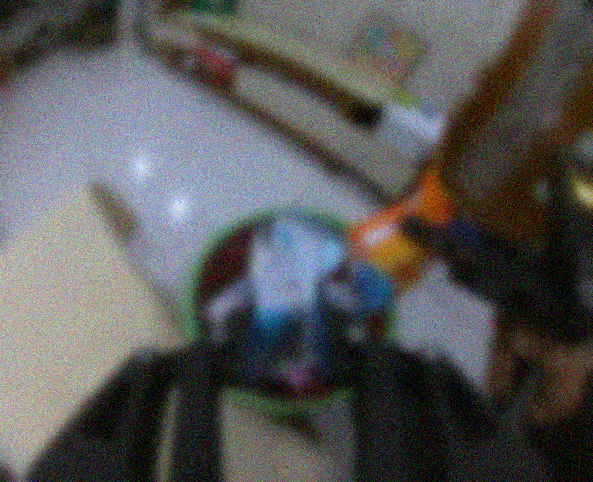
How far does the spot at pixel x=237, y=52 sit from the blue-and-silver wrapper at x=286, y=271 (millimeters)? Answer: Roughly 1241 mm.
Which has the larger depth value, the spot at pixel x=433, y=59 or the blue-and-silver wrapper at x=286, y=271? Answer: The spot at pixel x=433, y=59.
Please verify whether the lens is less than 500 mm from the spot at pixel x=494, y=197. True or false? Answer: False.
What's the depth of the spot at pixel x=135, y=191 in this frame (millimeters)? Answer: Roughly 771 mm.
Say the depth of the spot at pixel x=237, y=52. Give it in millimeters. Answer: Roughly 903 mm.
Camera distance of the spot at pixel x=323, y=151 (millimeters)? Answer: Roughly 1022 mm.
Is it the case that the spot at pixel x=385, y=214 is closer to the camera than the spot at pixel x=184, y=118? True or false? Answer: True.
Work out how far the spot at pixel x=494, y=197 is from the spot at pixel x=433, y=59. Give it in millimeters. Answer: Roughly 716 mm.
